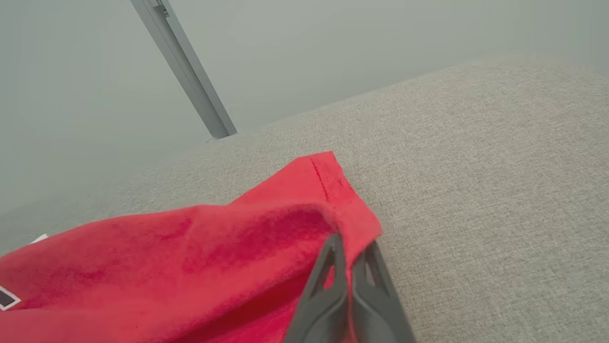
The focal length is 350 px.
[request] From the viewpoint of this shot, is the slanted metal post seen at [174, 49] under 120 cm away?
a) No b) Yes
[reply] b
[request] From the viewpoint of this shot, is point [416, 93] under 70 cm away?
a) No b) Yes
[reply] b
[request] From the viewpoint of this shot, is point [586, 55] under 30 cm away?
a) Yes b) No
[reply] b
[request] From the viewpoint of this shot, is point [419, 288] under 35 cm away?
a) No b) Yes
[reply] b
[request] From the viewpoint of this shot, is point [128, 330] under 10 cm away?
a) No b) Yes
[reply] a
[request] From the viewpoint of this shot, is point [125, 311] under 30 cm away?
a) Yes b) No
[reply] a
